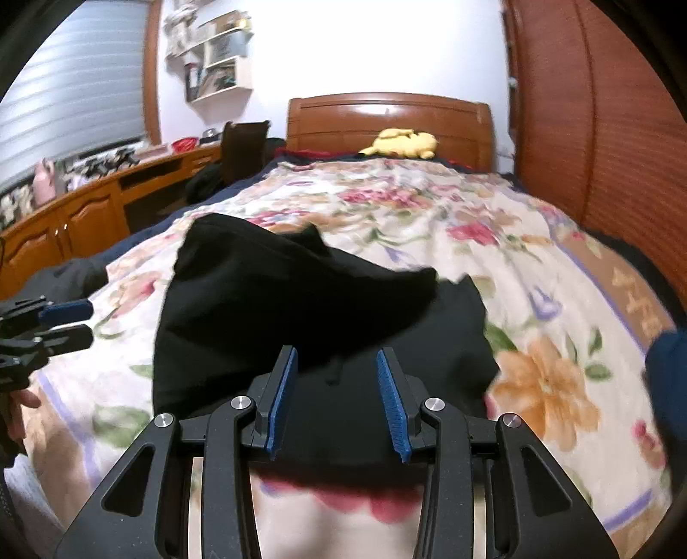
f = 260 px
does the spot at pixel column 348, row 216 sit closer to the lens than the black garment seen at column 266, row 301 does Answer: No.
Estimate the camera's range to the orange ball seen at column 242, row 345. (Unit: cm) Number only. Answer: Not in this picture.
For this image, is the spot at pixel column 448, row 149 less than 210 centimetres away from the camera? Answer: Yes.
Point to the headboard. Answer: column 387, row 114
